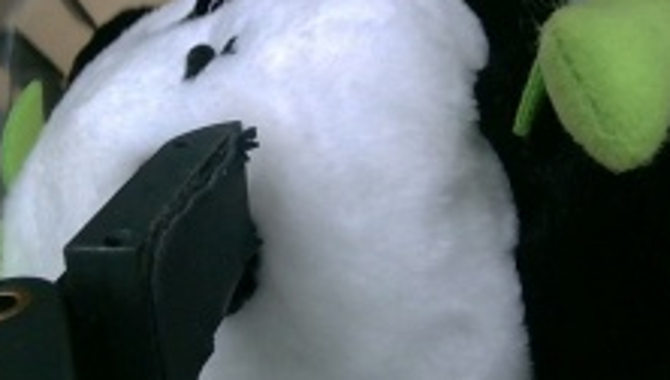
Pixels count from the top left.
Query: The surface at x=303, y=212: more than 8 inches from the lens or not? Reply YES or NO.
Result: NO
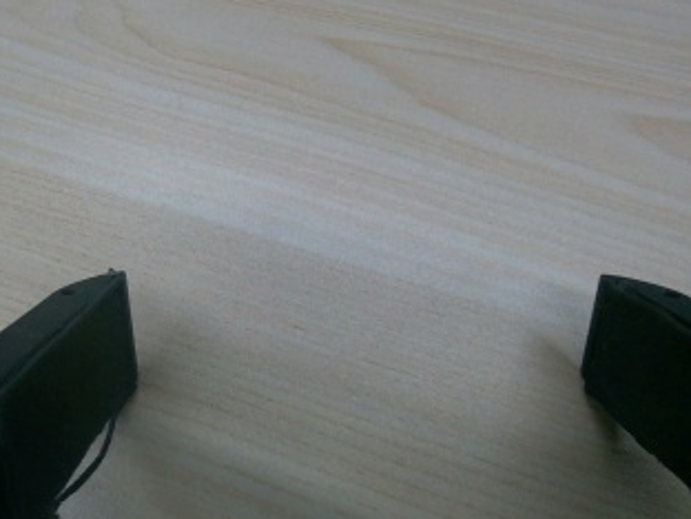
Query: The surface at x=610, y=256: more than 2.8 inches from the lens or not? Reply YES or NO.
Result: YES
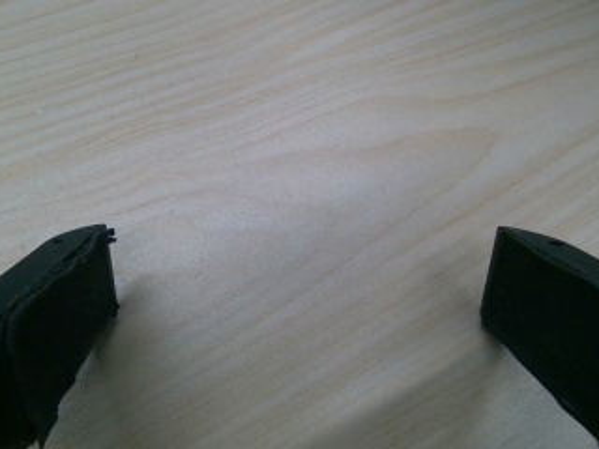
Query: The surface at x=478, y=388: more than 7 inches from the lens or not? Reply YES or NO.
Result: NO
